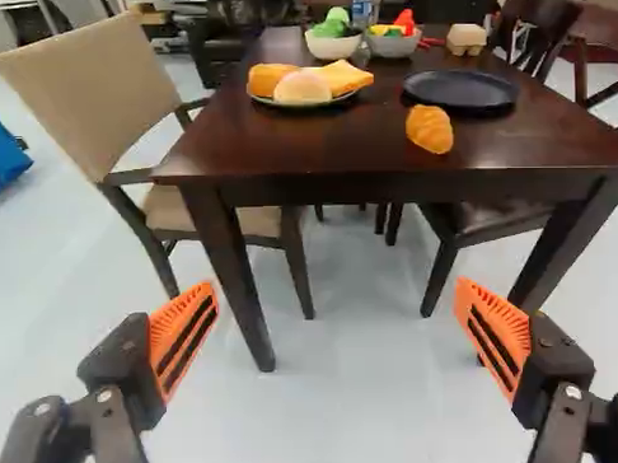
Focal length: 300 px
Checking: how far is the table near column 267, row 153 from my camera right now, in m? 0.477 metres
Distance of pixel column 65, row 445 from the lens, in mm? 109 millimetres
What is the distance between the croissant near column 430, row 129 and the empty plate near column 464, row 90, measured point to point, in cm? 31.6 centimetres
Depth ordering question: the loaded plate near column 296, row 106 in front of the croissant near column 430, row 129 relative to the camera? no
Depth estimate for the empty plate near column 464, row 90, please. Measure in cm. 66.1 centimetres
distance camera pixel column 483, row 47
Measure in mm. 953 millimetres
